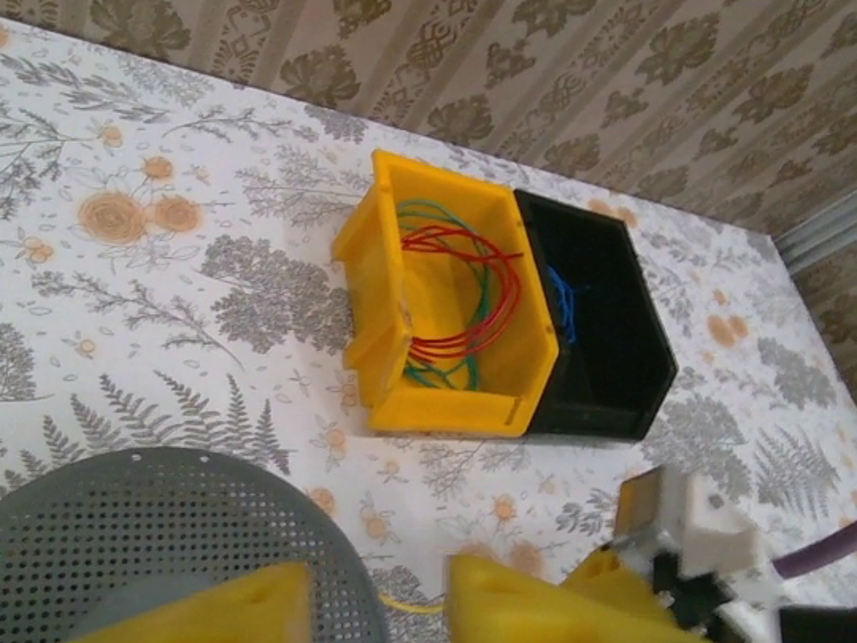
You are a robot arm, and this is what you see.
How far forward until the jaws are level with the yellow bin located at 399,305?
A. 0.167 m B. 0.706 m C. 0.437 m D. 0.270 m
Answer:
D
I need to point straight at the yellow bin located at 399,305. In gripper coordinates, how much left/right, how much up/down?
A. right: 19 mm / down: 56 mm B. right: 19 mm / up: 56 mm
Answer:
A
